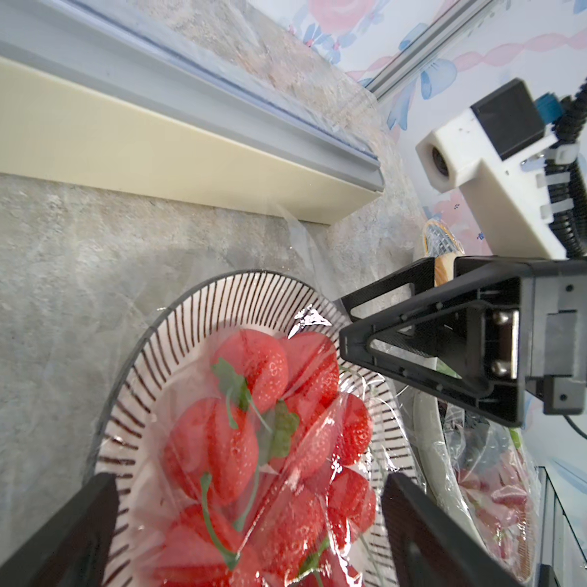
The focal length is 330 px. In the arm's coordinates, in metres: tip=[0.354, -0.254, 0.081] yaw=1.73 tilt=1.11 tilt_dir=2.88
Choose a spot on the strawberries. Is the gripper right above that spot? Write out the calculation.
Strawberries: pixel (237, 432)
Going straight down, the gripper lands at: (185, 485)
Offset right in the picture ≈ 0.017 m
Offset up in the picture ≈ 0.019 m
Picture right, in the arm's axes = (cos(yaw), sin(yaw)) = (cos(1.73), sin(1.73)) = (-0.159, 0.987)
Picture up, in the arm's axes = (-sin(yaw), cos(yaw)) = (-0.987, -0.159)
Move = offset right · picture right + offset up · picture up = 0.017 · (-0.159, 0.987) + 0.019 · (-0.987, -0.159) = (-0.021, 0.014) m
Target = tip + move = (0.354, -0.254) + (-0.021, 0.014) = (0.333, -0.240) m
Distance to move = √((-0.021)² + 0.014²) = 0.025 m
Lined up (within 0.02 m)? 0.025 ≥ 0.02, so no
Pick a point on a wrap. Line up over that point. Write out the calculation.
Wrap: pixel (297, 447)
Going straight down, the gripper lands at: (185, 485)
Offset right in the picture ≈ 0.049 m
Offset up in the picture ≈ 0.014 m
Picture right, in the arm's axes = (cos(yaw), sin(yaw)) = (cos(1.73), sin(1.73)) = (-0.159, 0.987)
Picture up, in the arm's axes = (-sin(yaw), cos(yaw)) = (-0.987, -0.159)
Move = offset right · picture right + offset up · picture up = 0.049 · (-0.159, 0.987) + 0.014 · (-0.987, -0.159) = (-0.022, 0.046) m
Target = tip + move = (0.354, -0.254) + (-0.022, 0.046) = (0.332, -0.208) m
Distance to move = √((-0.022)² + 0.046²) = 0.051 m
Lined up before moving (within 0.02 m)? 0.051 ≥ 0.02, so no
